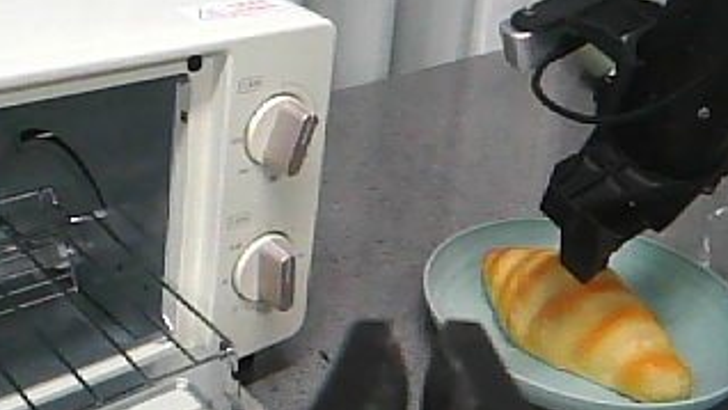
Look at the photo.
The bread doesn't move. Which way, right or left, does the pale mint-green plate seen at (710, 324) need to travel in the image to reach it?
left
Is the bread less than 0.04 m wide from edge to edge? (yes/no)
No
